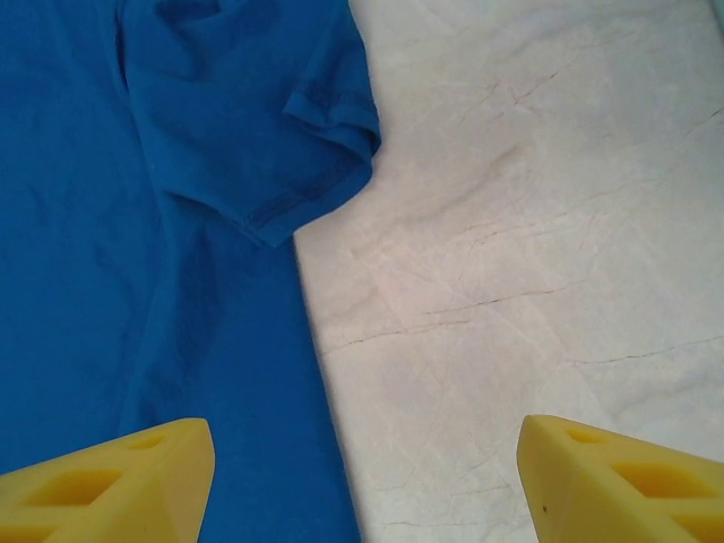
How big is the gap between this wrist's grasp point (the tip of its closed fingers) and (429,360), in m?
0.125

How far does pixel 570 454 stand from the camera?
0.235ft

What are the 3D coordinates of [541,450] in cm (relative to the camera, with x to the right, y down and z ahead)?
(3.4, 3.3, 8.2)

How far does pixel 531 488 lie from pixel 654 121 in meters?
0.184

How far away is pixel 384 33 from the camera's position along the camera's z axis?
9.13 inches

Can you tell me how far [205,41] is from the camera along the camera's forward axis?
0.790 feet

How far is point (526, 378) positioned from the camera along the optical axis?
0.202m

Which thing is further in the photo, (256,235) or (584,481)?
(256,235)

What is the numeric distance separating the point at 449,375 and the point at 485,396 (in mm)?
19

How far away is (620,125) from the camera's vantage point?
0.657 ft

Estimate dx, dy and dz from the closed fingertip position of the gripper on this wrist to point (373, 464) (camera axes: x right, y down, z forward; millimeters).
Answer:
(7, 58, 122)

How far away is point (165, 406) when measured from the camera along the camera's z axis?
0.760 ft

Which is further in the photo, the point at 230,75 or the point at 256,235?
the point at 230,75

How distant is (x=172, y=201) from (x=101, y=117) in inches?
3.78

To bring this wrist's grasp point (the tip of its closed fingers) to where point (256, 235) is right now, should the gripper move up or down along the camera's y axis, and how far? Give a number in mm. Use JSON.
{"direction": "up", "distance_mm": 52}

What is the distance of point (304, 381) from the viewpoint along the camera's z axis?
22.3 centimetres

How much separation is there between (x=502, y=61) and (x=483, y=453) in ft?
0.613

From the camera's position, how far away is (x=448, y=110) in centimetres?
22.0

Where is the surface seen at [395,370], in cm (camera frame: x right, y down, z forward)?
(1.9, 4.7, 21.6)

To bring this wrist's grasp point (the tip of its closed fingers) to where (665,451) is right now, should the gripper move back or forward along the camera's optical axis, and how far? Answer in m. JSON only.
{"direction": "back", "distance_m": 0.021}

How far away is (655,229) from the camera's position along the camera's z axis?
0.193 m

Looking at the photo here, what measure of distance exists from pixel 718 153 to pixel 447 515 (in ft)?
0.657

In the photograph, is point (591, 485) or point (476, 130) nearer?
point (591, 485)

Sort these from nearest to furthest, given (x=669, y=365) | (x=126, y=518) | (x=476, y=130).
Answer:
(x=126, y=518), (x=669, y=365), (x=476, y=130)

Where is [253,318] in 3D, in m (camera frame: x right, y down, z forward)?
(-0.053, 0.023, 0.228)

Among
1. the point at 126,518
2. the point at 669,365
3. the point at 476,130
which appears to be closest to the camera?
the point at 126,518

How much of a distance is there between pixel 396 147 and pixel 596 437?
0.575 ft
